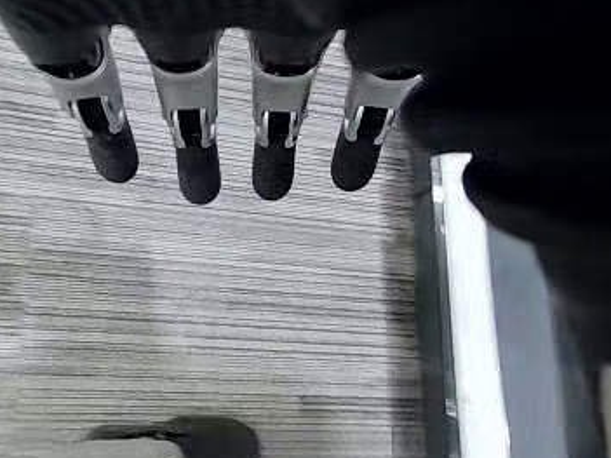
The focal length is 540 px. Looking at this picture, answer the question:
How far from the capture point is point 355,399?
1.716 ft

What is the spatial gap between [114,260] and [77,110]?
0.36 meters

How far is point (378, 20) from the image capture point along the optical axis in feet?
0.22

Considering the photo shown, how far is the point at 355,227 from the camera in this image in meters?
0.56

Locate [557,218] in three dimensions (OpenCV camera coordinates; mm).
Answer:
(31, -1, 74)

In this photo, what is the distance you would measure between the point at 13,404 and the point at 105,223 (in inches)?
6.90

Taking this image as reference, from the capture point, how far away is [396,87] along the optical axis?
0.14 metres

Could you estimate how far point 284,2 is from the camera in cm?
7.9

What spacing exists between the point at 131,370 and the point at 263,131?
35.7cm

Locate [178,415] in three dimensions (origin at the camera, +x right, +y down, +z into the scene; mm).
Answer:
(-112, 166, 464)

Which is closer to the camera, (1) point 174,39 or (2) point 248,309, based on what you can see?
(1) point 174,39

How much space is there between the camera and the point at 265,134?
17.4 centimetres

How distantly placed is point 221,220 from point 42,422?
240 mm

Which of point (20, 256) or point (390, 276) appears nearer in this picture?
point (20, 256)

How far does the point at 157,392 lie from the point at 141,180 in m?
0.20

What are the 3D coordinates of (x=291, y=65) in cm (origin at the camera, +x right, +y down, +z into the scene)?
(-0.4, -3.8, 13.1)

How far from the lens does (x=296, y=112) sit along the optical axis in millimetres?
162

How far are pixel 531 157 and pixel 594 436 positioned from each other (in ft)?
1.49

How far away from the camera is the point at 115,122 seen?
0.15 m

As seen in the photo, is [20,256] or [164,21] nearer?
[164,21]

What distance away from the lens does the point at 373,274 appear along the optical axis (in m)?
0.56

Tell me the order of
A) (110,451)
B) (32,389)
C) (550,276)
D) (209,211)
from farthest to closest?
(209,211)
(32,389)
(110,451)
(550,276)

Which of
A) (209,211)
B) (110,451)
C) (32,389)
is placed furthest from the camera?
(209,211)
